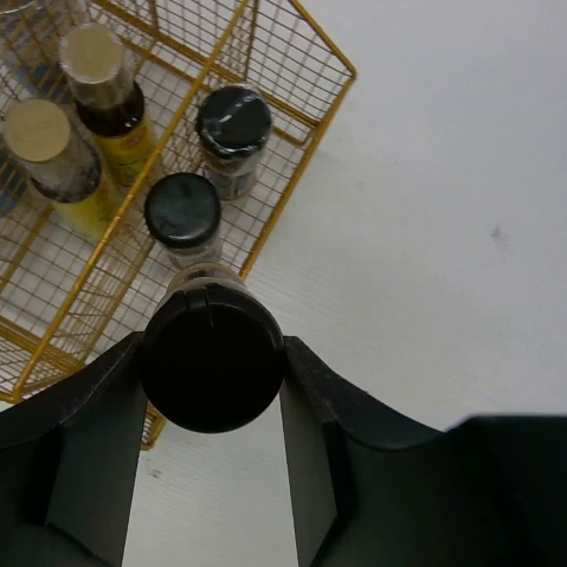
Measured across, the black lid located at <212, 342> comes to 1.5 in.
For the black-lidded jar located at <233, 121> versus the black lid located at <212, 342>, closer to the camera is the black lid.
